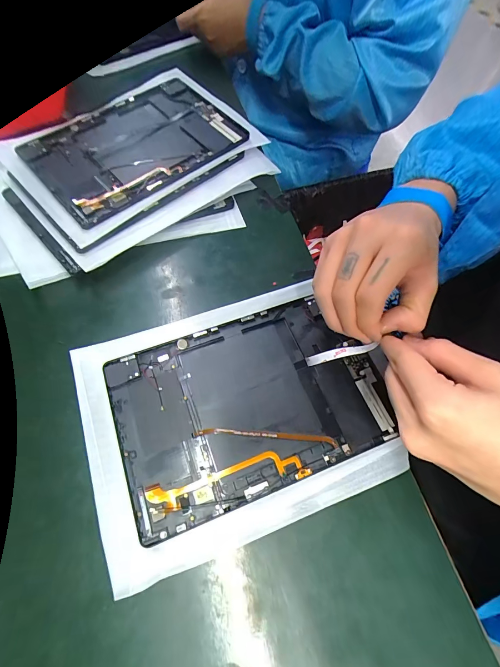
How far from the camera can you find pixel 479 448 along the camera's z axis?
0.587 feet

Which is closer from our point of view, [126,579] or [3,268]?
[126,579]

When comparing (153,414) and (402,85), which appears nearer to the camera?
(153,414)

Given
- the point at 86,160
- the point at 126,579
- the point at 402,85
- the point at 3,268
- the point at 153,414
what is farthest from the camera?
the point at 402,85

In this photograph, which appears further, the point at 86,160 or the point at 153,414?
the point at 86,160

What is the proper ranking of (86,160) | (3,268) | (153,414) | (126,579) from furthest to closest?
1. (86,160)
2. (3,268)
3. (153,414)
4. (126,579)

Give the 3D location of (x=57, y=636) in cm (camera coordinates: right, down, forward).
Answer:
(-13.2, 20.8, 22.5)

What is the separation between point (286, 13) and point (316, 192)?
26.3cm

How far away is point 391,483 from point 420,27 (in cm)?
54.7

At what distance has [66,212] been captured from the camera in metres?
0.349

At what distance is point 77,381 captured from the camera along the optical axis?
11.67 inches

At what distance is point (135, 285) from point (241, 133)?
235 mm

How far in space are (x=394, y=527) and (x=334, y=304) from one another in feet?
0.603

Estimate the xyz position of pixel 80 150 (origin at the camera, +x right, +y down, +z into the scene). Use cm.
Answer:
(-20.1, -21.7, 38.9)

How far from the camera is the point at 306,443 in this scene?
0.922 feet

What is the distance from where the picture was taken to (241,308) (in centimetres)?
33.2

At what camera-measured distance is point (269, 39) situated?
49.4 centimetres

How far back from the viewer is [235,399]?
297mm

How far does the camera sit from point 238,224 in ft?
1.273

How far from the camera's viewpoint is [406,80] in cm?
46.4

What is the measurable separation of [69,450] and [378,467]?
0.847 ft

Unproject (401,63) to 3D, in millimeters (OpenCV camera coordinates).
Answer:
(211, -375, 455)

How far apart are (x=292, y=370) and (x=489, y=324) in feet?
0.511
